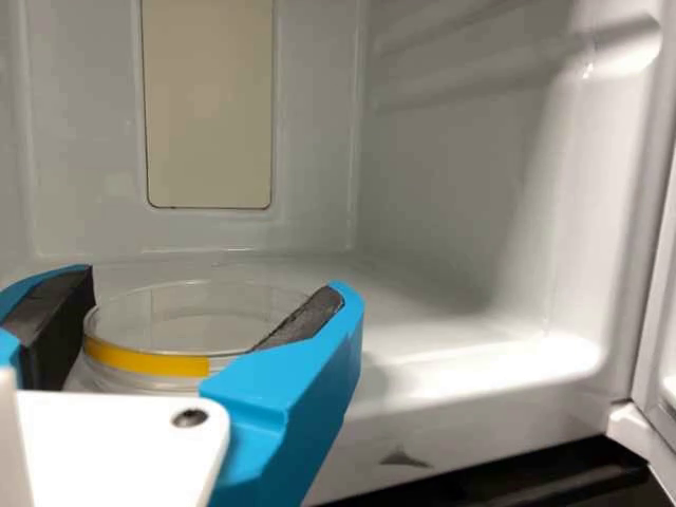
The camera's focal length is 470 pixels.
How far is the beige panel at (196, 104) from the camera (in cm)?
27.9
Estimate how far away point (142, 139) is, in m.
0.28
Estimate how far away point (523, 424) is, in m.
0.15
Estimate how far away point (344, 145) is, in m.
0.33
